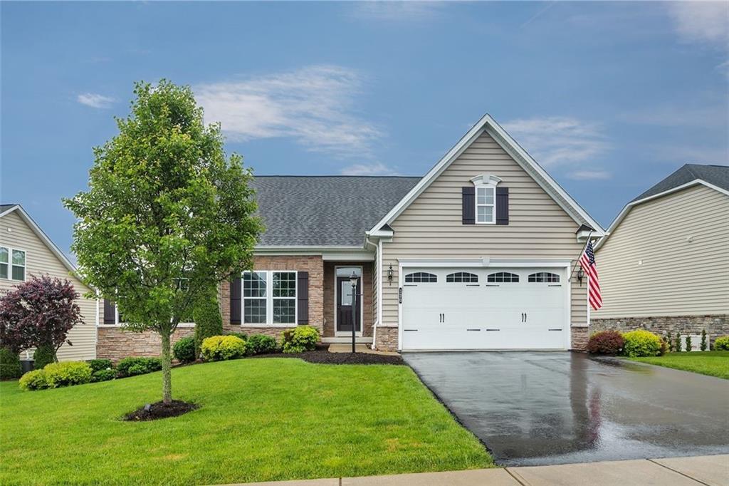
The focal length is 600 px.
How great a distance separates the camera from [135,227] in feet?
34.2

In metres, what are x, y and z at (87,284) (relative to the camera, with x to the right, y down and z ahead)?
(-5.16, 0.78, 11.19)

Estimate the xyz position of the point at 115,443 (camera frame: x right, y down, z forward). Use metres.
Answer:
(-3.53, 2.84, 8.51)

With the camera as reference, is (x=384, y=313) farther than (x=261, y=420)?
Yes

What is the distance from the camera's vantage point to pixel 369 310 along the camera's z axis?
22.0 m

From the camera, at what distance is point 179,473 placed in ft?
22.7

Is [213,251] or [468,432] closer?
[468,432]

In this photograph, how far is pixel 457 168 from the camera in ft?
62.1

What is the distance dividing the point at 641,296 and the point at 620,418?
66.4ft

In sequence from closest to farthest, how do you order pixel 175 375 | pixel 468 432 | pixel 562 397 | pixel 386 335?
1. pixel 468 432
2. pixel 562 397
3. pixel 175 375
4. pixel 386 335

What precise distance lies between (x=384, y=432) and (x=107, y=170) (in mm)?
6909

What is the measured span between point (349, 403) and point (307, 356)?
688 centimetres

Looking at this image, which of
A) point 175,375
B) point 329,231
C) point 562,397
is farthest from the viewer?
point 329,231

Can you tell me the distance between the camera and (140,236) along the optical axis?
34.6 feet

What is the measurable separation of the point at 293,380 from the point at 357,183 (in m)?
15.6

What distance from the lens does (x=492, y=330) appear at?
1883 centimetres

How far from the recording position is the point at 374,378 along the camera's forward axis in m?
12.6

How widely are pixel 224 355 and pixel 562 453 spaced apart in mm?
12710

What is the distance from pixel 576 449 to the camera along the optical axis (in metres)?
7.43

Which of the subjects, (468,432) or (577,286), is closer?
(468,432)

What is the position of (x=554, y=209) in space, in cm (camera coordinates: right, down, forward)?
(603, -105, 1905)

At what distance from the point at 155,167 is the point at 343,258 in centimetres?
1115

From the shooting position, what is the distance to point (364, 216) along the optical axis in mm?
23703
